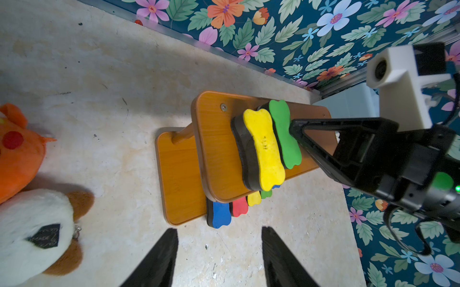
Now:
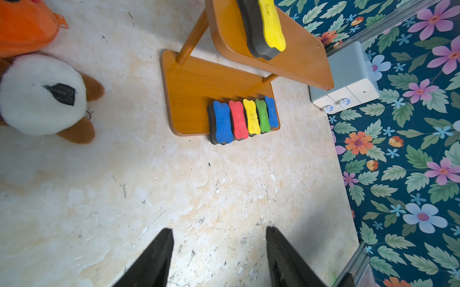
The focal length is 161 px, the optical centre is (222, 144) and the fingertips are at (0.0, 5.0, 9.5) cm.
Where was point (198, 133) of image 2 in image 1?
[194, 218]
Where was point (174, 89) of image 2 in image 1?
[169, 175]
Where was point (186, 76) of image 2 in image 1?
[182, 155]
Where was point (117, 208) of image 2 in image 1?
out of view
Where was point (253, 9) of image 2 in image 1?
[249, 146]
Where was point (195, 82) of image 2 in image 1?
[192, 160]
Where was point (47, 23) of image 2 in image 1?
[30, 161]
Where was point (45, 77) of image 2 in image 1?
[26, 228]
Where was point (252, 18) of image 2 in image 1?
[247, 155]
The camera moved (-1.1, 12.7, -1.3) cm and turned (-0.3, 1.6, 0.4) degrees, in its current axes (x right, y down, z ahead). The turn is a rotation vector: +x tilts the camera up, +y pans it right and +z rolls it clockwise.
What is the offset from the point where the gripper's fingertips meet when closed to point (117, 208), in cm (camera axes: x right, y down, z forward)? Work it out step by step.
In image 1: out of view, so can't triangulate
Estimated depth: about 19.0 cm
Right of the camera: about -12.5 cm
Down from the camera: about 7.1 cm
From the fingertips = (right, down, depth) - fingertips = (-12.5, 7.1, 19.0) - (0.0, 5.0, 9.5) = (-12.5, 2.1, 9.5) cm
Would closing now pinch that exact spot? no
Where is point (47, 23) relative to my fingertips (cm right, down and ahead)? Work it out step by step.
In image 1: (30, 161)
Lens distortion: small
With the camera's turn undone = (30, 161) rotated by (0.3, -1.6, -0.4) degrees = (19, 162)
Shift in y = 162 - 23 = 139 px
Pixels from centre = 162 - 144 = 18 px
Depth = (focal length * move down - pixels from centre * move ahead) / shift = (161 * 12.7 - 18 * (-1.3)) / 139 = (2044.7 - (-23.4)) / 139 = 2068.1 / 139 = 14.9 cm
Right of the camera: about -16.3 cm
Down from the camera: about -10.6 cm
From the fingertips = (right, down, depth) - fingertips = (-16.3, -10.6, 14.9) - (0.0, 5.0, 9.5) = (-16.3, -15.6, 5.4) cm
Would closing now pinch that exact spot? no
